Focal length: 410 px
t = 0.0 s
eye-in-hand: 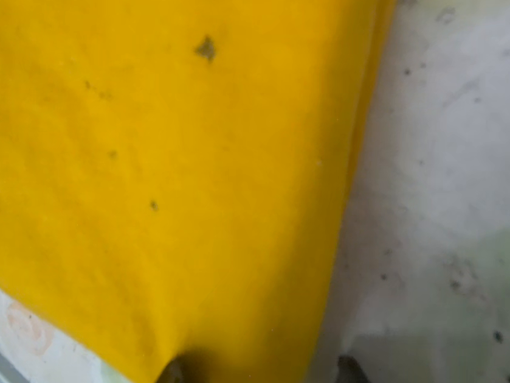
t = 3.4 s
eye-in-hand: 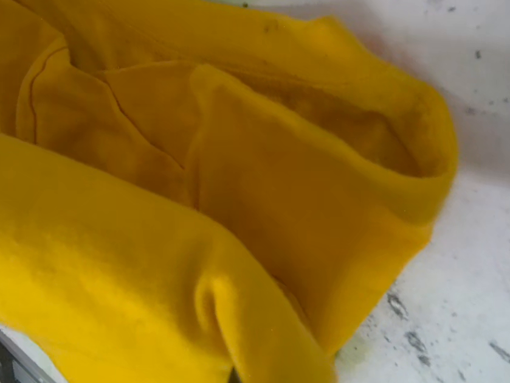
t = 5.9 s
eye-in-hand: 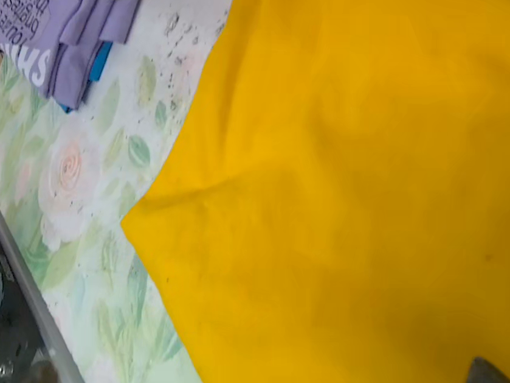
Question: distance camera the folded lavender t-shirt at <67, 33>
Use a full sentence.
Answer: Judging by eye, the folded lavender t-shirt at <67, 33> is 13.1 inches from the camera.

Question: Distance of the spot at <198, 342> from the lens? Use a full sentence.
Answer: Measured from the camera, the spot at <198, 342> is 7.9 inches away.

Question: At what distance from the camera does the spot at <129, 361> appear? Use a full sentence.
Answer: From where the picture was taken, the spot at <129, 361> is about 11.0 inches away.

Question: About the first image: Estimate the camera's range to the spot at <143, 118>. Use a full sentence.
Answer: The range from the camera to the spot at <143, 118> is 3.5 inches.

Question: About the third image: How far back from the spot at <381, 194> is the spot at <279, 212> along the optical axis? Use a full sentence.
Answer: Measured from the camera, the spot at <279, 212> sits behind the spot at <381, 194> by 1.2 inches.

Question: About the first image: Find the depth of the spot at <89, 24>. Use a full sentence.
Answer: The z-distance from the camera to the spot at <89, 24> is 3.5 inches.

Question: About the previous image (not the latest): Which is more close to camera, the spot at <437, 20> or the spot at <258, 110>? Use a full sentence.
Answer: Checking the spot at <437, 20> against the spot at <258, 110>, the one with less depth is the spot at <437, 20>.

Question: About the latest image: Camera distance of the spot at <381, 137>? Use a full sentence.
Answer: Looking through the camera, the spot at <381, 137> is about 6.4 inches away.

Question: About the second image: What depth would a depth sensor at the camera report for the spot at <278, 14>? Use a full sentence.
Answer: In camera coordinates, the spot at <278, 14> has a depth of 5.2 inches.

